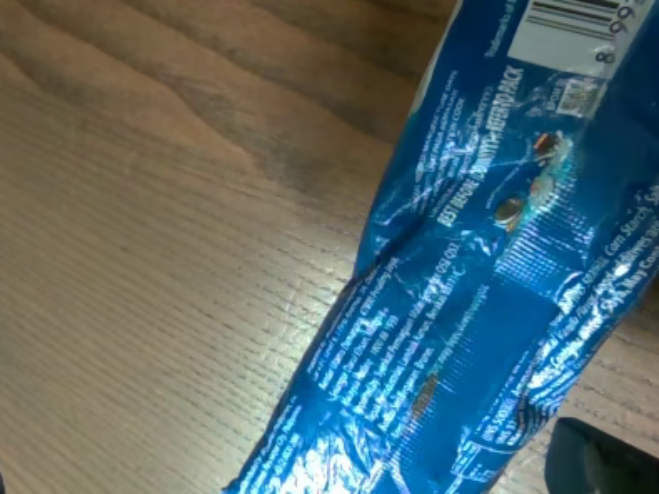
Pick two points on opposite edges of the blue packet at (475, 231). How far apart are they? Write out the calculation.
Physical size ≈ 5.0 cm
Edge pixels: (381, 186), (630, 307)
Size in pixels = √((630 − 381)² + (307 − 186)²) = 277 px
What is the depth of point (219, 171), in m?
0.153
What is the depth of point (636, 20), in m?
0.079
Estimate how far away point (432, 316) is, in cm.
11.0
